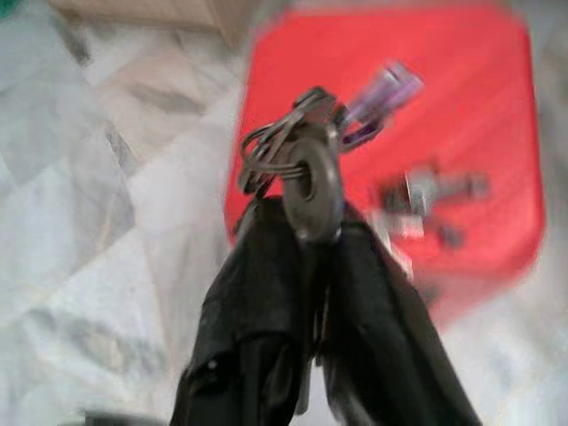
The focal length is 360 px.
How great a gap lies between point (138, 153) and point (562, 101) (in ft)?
3.30

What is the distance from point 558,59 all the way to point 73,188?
1.24 metres

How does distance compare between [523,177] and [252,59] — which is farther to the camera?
[252,59]

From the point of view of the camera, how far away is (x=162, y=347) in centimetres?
77.4

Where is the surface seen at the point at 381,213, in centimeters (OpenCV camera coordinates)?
(8.2, 0.3, 29.7)

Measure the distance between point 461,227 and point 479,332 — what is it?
48.3 centimetres

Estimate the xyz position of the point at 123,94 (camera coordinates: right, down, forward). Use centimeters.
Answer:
(-44.3, -32.3, 100.2)

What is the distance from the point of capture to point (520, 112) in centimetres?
30.5

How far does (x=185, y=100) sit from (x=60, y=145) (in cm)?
38.4

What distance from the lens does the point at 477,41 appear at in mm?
334

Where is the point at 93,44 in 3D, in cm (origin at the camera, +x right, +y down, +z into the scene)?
(-57.3, -50.3, 108.9)

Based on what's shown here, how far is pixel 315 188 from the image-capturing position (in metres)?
0.07

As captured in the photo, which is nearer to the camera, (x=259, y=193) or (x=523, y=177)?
(x=259, y=193)

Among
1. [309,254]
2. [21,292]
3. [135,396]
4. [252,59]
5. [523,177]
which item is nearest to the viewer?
[309,254]

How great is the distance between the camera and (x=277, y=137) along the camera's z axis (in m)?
0.08

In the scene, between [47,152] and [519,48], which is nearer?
[519,48]

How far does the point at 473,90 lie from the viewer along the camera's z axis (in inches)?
12.57

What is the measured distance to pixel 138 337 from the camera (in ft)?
2.60

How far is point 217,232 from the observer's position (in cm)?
82.3

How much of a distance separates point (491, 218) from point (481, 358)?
48.9cm

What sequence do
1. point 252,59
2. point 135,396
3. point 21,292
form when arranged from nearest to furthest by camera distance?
point 252,59, point 135,396, point 21,292

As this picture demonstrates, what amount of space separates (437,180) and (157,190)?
738 mm

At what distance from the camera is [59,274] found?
0.89m
